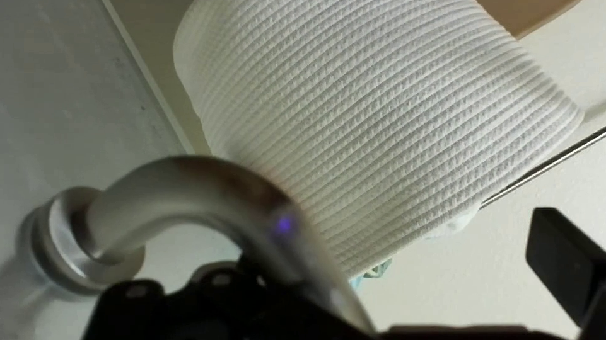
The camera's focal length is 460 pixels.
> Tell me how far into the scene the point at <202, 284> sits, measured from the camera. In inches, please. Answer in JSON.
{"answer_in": 4.6}
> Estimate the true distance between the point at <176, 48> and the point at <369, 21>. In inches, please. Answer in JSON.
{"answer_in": 9.5}
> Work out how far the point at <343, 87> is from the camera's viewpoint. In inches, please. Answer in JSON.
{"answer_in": 16.9}
